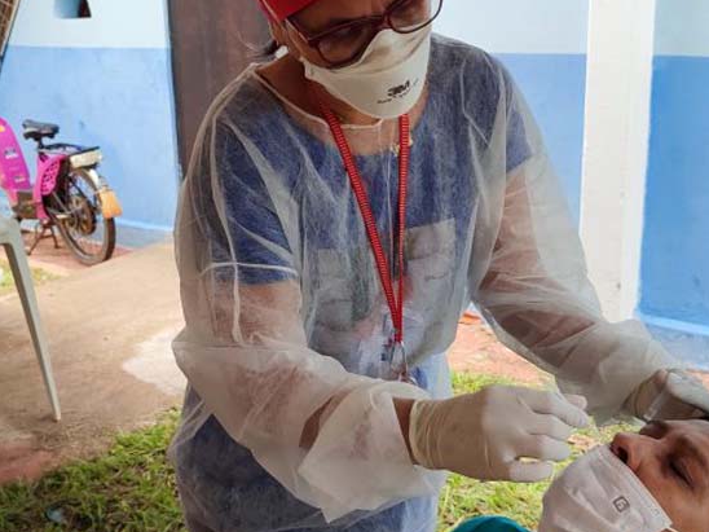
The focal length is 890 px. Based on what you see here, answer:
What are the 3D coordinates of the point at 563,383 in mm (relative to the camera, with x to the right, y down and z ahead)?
(344, 193, 1445)

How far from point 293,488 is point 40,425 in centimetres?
276

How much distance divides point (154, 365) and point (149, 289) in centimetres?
101

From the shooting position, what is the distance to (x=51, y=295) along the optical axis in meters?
5.03

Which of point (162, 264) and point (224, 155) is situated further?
point (162, 264)

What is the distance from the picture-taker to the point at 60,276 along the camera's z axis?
6.12m

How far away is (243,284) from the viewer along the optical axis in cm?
118

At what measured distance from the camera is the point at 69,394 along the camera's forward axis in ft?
12.8

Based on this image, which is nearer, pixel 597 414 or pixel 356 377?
pixel 356 377

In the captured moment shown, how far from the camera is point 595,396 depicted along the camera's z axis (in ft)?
4.49

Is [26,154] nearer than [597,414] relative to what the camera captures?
No

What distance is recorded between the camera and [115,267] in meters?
5.43

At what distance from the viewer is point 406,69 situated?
4.03 feet

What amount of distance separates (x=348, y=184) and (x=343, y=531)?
0.55 m

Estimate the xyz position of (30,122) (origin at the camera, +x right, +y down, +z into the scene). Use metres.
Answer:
(-2.27, -1.01, 6.31)

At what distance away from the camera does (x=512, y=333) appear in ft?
4.88

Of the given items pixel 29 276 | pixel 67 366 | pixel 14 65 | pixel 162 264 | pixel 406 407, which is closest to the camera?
pixel 406 407

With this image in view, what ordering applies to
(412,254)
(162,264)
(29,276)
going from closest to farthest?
(412,254), (29,276), (162,264)

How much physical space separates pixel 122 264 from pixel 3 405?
1769 mm

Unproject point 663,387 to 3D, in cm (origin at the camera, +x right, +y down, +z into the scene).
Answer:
(46, 18, 129)

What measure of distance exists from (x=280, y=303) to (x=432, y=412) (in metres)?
0.26

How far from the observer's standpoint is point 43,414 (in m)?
3.72

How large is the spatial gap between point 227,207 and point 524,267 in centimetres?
52
